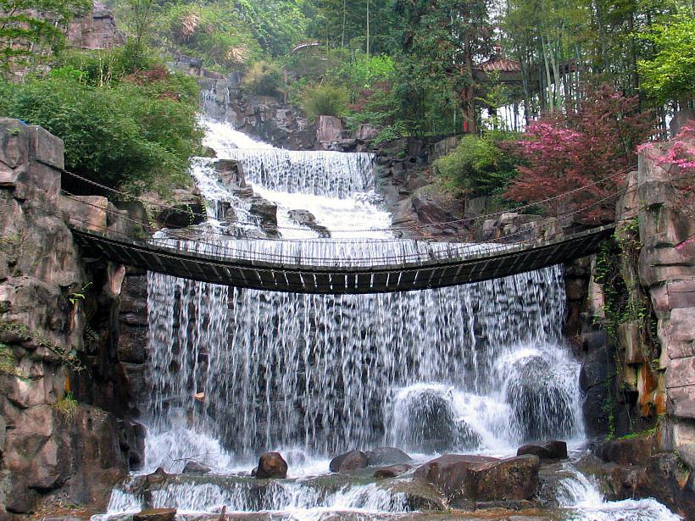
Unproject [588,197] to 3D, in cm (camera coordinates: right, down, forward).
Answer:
(436, -113, 1369)

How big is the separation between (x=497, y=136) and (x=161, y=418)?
10275 millimetres

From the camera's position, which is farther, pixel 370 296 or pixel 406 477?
pixel 370 296

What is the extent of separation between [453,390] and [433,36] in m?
10.6

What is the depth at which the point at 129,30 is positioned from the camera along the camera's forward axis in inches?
1006

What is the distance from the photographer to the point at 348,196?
69.1 feet

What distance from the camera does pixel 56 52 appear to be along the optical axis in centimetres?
1603

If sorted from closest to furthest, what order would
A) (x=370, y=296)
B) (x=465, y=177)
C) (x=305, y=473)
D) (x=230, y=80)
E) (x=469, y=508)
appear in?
(x=469, y=508), (x=305, y=473), (x=370, y=296), (x=465, y=177), (x=230, y=80)

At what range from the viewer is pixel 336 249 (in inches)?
632

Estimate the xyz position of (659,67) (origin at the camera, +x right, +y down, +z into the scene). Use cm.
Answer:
(479, -297, 1158)

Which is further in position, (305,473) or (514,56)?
(514,56)

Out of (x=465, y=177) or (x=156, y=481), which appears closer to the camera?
(x=156, y=481)

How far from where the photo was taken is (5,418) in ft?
31.4

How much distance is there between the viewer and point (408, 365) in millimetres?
14539

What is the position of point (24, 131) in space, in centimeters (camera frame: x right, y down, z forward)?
(-431, -172, 1052)

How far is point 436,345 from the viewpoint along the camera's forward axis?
14559 mm

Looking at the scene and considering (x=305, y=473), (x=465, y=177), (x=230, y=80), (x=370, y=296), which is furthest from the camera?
(x=230, y=80)

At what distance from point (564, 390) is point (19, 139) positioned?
9.32 m

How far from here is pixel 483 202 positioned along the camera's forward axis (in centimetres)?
1807

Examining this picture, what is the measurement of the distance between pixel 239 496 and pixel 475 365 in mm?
5895

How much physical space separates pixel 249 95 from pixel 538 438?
66.0 ft

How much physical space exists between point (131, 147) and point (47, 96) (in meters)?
1.58

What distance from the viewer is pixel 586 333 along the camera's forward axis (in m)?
13.1
